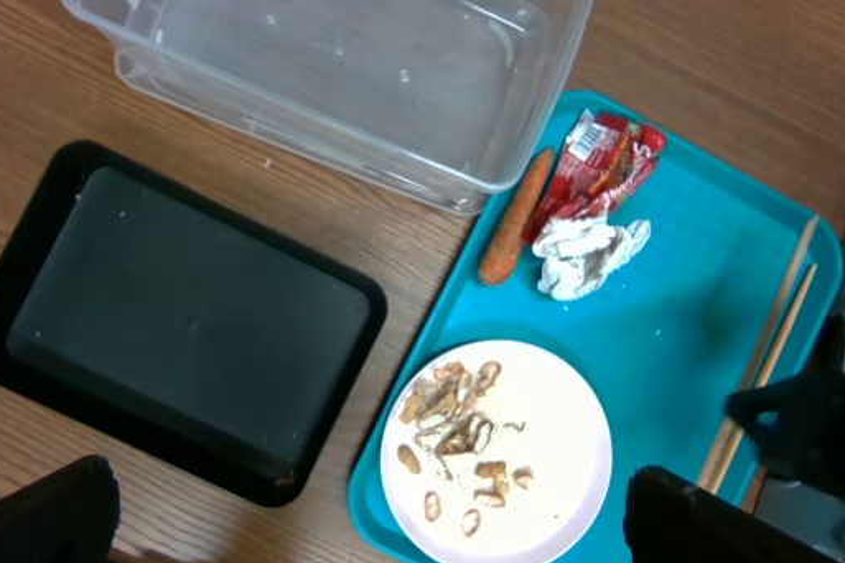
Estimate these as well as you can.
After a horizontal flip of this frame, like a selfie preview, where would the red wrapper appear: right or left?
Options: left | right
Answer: left
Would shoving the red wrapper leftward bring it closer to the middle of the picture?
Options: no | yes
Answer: yes
